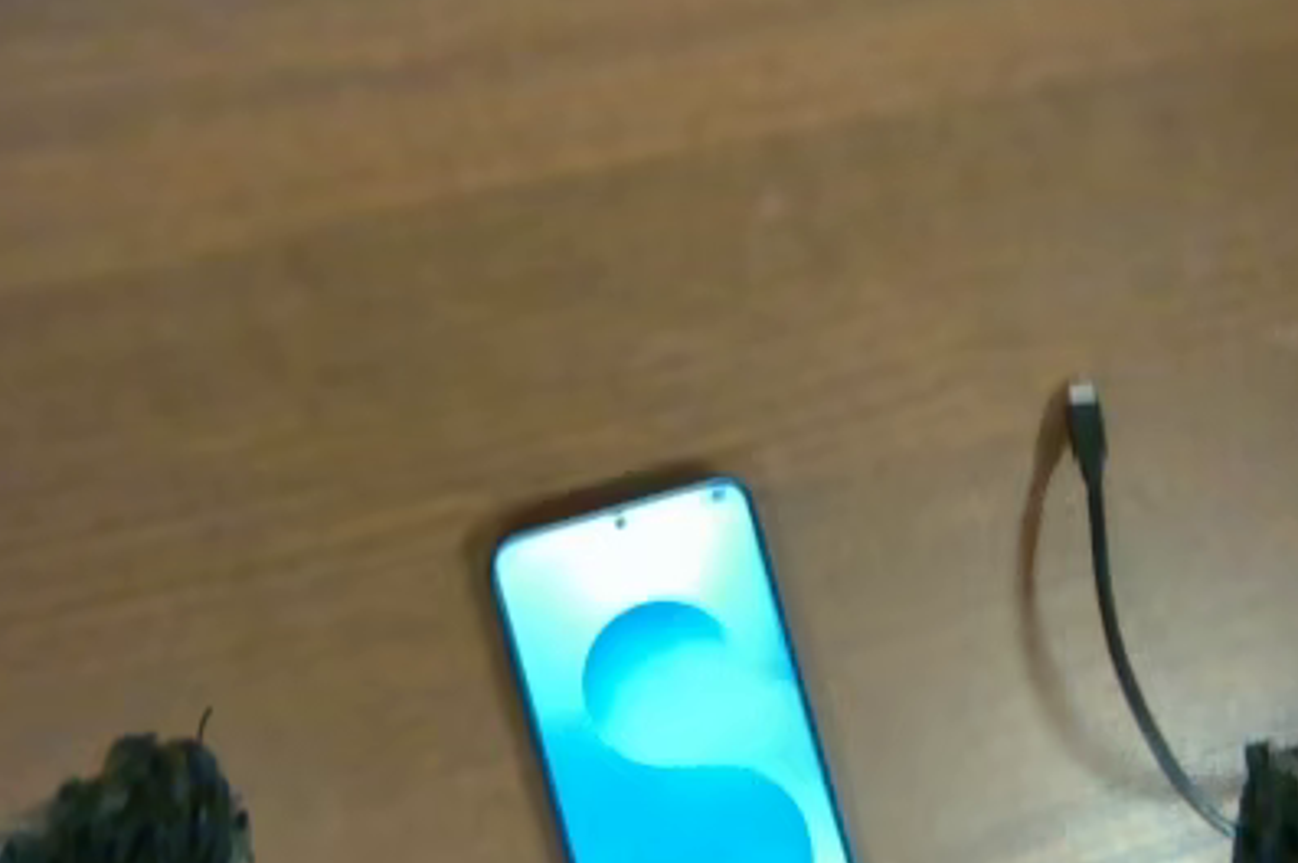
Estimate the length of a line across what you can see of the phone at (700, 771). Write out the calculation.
True span ≈ 7.4 cm
Opposite edges: (556, 812), (815, 739)
Apparent span = √((815 − 556)² + (812 − 739)²) = 269 px
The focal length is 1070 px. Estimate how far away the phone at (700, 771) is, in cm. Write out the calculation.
Distance from the camera = focal length × true span ÷ apparent span = 1070 × 7.4 ÷ 269 = 29.4 cm
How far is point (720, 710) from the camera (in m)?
0.298
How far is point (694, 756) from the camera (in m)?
0.296
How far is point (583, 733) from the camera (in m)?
0.290
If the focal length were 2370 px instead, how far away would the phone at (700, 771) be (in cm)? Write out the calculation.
Distance from the camera = focal length × true span ÷ apparent span = 2370 × 7.4 ÷ 269 = 65.2 cm
